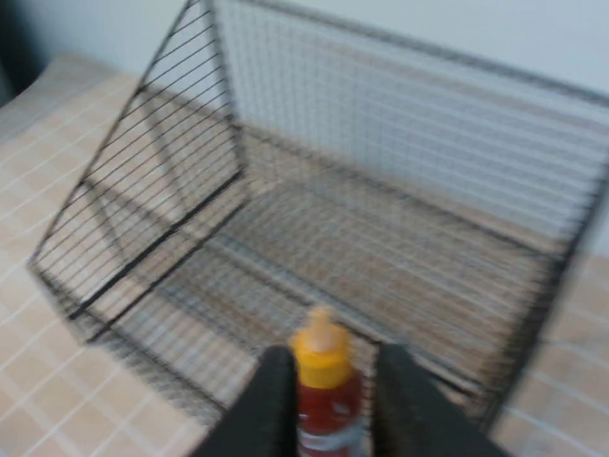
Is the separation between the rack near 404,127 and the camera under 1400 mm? Yes
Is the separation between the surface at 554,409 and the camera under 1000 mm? Yes
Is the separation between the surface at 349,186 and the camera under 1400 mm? Yes
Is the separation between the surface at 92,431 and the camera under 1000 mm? Yes
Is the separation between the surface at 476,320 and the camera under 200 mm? No
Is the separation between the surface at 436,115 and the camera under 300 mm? No
